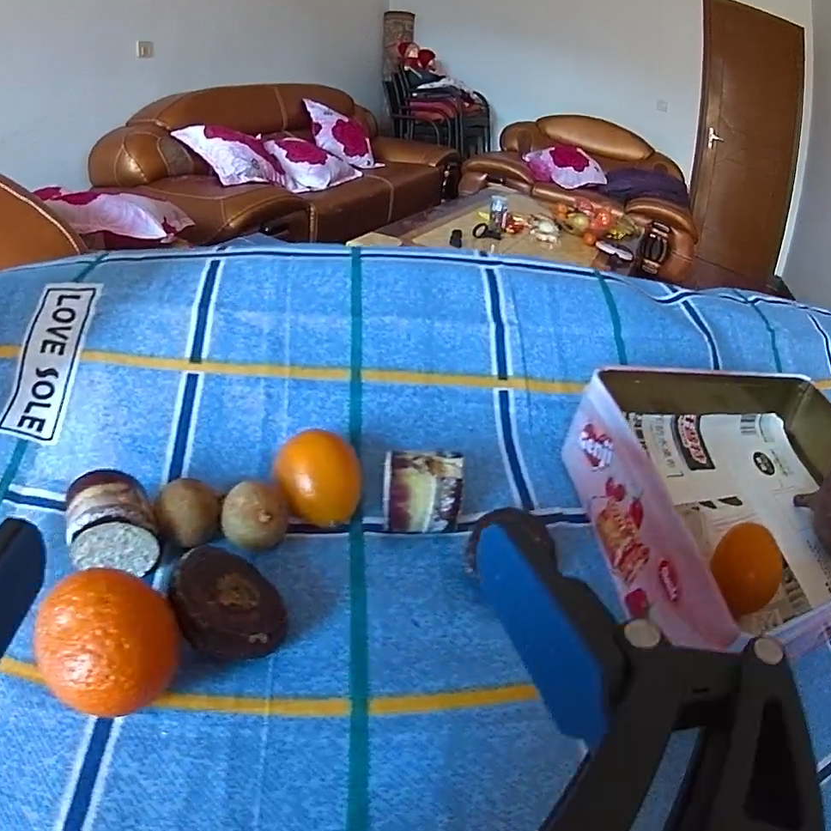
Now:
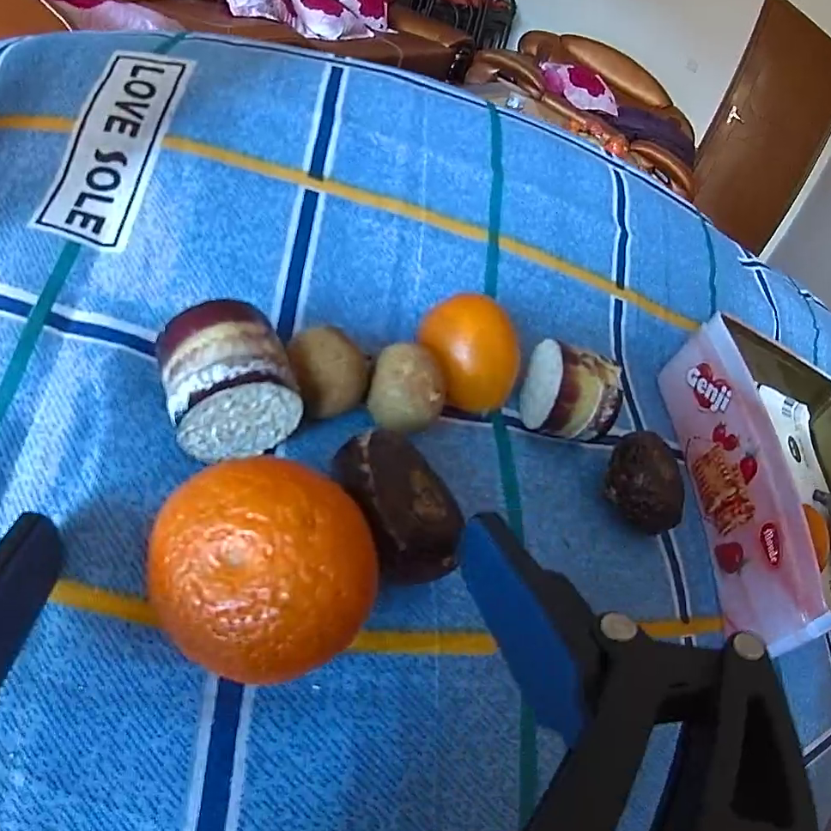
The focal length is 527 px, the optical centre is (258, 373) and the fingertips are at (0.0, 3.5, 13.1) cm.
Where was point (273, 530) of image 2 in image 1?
[83, 605]
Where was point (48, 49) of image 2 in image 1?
[0, 288]
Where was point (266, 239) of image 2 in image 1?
[157, 419]
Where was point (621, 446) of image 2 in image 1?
[475, 529]
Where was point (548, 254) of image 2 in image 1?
[415, 372]
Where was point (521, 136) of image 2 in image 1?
[382, 272]
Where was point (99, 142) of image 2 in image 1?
[38, 362]
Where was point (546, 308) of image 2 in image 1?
[417, 421]
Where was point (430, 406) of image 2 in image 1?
[263, 526]
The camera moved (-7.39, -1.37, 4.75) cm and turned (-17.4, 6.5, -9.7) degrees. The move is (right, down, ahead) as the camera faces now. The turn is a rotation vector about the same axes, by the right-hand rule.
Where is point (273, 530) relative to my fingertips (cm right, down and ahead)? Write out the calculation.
In image 1: (83, 605)
Lens distortion: too large to triangulate
Depth by eye ≈ 9.1 cm
Right of the camera = (x − centre x) × depth ÷ focal length = (273 − 258) × 9.1 ÷ 527 = 0.3 cm
Down from the camera = (y − centre y) × depth ÷ focal length = (530 − 373) × 9.1 ÷ 527 = 2.7 cm
From the fingertips = (right, down, depth) − fingertips = (0.3, 2.7, 9.1) − (0.0, 3.5, 13.1) = (0.3, -0.8, -4.0) cm
Between the fingers? maybe
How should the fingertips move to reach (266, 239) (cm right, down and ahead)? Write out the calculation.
In image 1: (157, 419)
Lens distortion: small
Corrected for the turn = (157, 419) rotated by (17.4, -6.5, 9.7) degrees = (97, 232)
Shift in x = 97 − 266 = -169 px
Pixels from centre = 97 − 258 = -161 px
Depth = (focal length × move right − pixels from centre × move ahead) ÷ shift = (527 × (-7.39) − (-161) × 4.75) ÷ (-169) = (-3894.53 − (-764.75)) ÷ (-169) = -3129.78 ÷ (-169) = 18.5 cm
Right of the camera = (x − centre x) × depth ÷ focal length = (266 − 258) × 18.5 ÷ 527 = 0.3 cm
Down from the camera = (y − centre y) × depth ÷ focal length = (239 − 373) × 18.5 ÷ 527 = -4.7 cm
From the fingertips = (right, down, depth) − fingertips = (0.3, -4.7, 18.5) − (0.0, 3.5, 13.1) = (0.3, -8.2, 5.4) cm
Between the fingers? no
